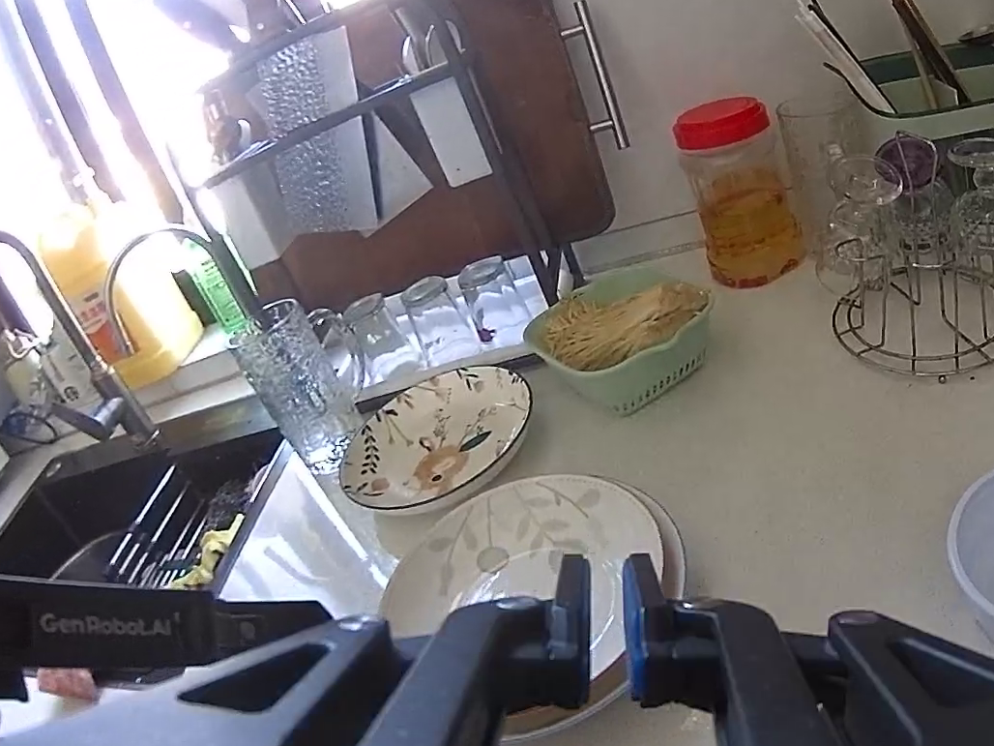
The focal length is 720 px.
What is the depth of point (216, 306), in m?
0.904
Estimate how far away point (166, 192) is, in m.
0.892
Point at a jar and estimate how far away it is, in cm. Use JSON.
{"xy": [729, 156], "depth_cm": 62.3}
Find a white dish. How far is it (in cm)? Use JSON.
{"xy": [444, 435], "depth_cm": 63.3}
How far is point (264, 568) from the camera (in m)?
0.568
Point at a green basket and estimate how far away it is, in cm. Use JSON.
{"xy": [622, 388], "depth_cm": 54.8}
